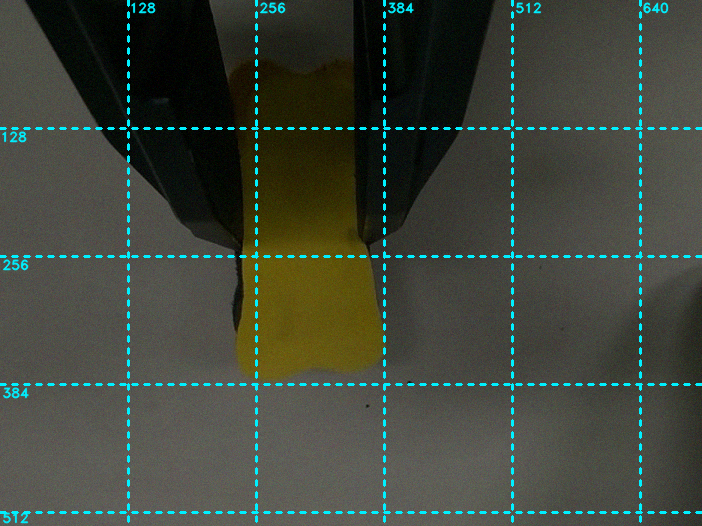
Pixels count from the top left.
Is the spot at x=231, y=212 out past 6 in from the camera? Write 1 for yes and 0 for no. 0
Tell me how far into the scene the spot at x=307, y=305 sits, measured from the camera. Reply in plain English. The spot at x=307, y=305 sits about 3.8 in away.
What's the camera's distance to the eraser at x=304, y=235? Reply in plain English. About 3.6 in from the camera.
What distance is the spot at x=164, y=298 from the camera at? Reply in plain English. Looks like 4.6 in.
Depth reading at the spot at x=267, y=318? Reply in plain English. Looks like 3.8 in.
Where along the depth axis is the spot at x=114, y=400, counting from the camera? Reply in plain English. Roughly 4.8 in.
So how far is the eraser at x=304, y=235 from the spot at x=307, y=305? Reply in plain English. Close to 0.6 in.
